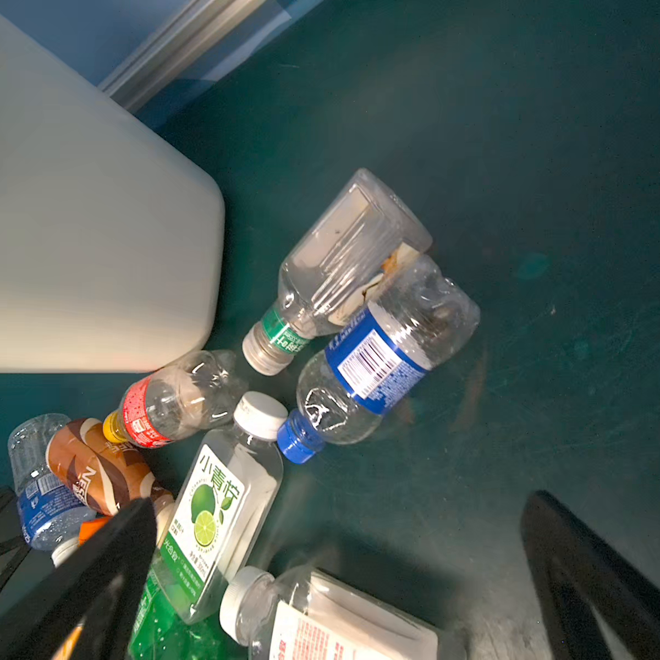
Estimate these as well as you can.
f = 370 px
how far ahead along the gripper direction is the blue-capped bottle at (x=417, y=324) ~11.6 cm
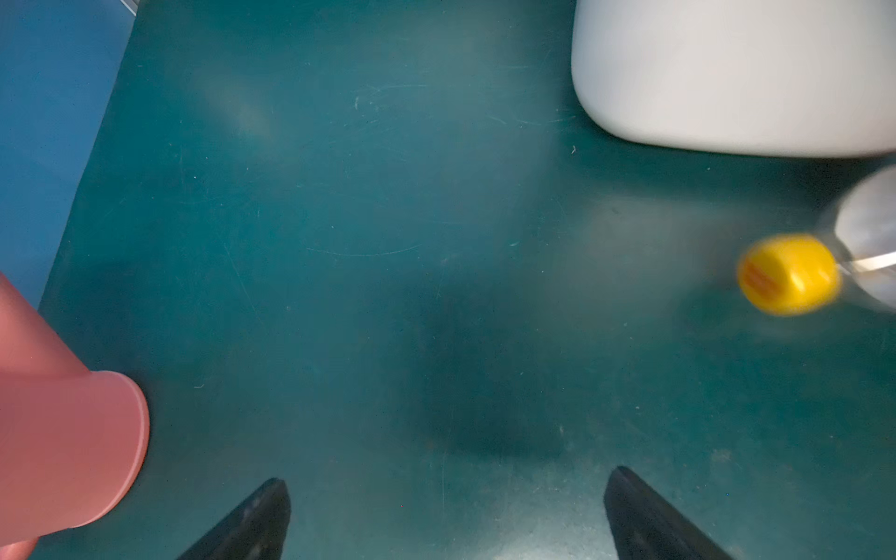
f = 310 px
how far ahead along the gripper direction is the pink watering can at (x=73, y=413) ~7.5 cm
